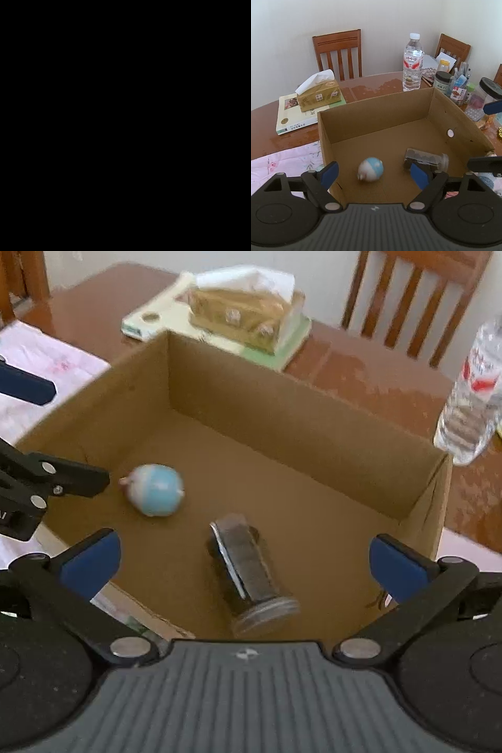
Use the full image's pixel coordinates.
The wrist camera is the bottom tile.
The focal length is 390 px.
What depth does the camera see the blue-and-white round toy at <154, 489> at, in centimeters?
Roughly 32 cm from the viewpoint.

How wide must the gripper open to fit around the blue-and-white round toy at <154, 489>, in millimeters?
50 mm, roughly.

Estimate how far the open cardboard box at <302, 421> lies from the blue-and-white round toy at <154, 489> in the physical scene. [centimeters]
My estimate is 14 cm.

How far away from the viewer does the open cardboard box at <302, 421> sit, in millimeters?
Approximately 346 mm.

